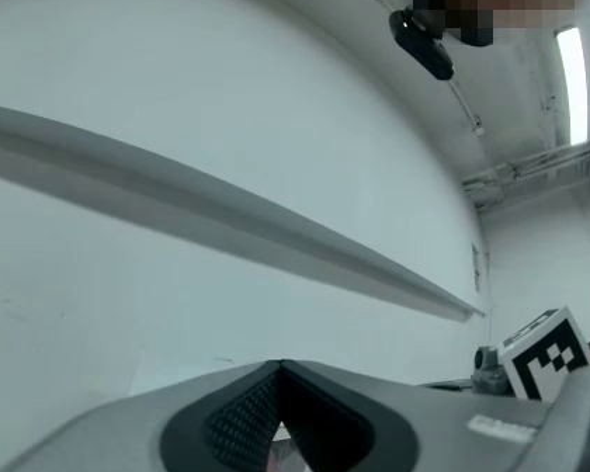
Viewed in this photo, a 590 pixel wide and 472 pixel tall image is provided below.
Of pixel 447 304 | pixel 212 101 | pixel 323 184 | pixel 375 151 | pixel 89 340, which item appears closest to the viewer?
pixel 89 340

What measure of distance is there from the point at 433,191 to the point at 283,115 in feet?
4.57

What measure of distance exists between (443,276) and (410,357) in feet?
1.97

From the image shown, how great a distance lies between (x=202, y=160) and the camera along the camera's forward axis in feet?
1.79

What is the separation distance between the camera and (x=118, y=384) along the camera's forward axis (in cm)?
38.4

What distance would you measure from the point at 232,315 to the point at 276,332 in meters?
0.18

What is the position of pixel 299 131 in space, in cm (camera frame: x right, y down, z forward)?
(2.4, -41.2, 80.4)

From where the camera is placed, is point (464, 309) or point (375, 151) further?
point (464, 309)

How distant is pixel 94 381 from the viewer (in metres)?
0.35

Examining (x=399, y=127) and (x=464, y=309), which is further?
(x=464, y=309)

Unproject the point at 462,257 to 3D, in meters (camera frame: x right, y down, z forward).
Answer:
(1.587, 0.166, 1.748)

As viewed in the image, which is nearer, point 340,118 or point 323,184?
point 323,184

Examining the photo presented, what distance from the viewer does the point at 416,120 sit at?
1880 millimetres

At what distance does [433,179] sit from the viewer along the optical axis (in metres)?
1.66

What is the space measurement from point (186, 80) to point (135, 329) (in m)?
0.80

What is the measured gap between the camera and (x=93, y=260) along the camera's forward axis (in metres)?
0.44

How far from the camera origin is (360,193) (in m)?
0.93

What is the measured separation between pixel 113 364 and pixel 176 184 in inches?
22.89

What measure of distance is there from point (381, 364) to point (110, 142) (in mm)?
1468

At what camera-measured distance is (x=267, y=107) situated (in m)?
0.74

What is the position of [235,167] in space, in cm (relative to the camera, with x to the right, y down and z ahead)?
(-17.1, -20.3, 59.9)

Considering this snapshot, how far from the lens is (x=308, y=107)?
0.88 m

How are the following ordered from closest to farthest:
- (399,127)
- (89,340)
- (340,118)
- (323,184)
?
(89,340) < (323,184) < (340,118) < (399,127)
